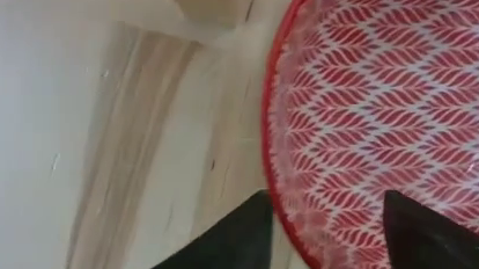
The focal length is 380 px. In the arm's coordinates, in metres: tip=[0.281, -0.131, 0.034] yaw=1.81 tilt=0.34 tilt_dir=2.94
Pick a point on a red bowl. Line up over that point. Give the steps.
Red bowl: pixel (465, 77)
Going straight down, the gripper lands at: (314, 191)
Offset right in the picture ≈ 0.053 m
Offset up in the picture ≈ 0.041 m
Picture right, in the arm's axes = (cos(yaw), sin(yaw)) = (cos(1.81), sin(1.81)) = (-0.237, 0.972)
Picture up, in the arm's axes = (-sin(yaw), cos(yaw)) = (-0.972, -0.237)
Move = offset right * picture right + offset up * picture up = 0.053 * (-0.237, 0.972) + 0.041 * (-0.972, -0.237) = (-0.052, 0.042) m
New position = tip + move = (0.281, -0.131) + (-0.052, 0.042) = (0.229, -0.089) m
Distance to move = sqrt((-0.052)^2 + 0.042^2) = 0.067 m
Already lined up (within 0.02 m)? 0.067 >= 0.02, so no
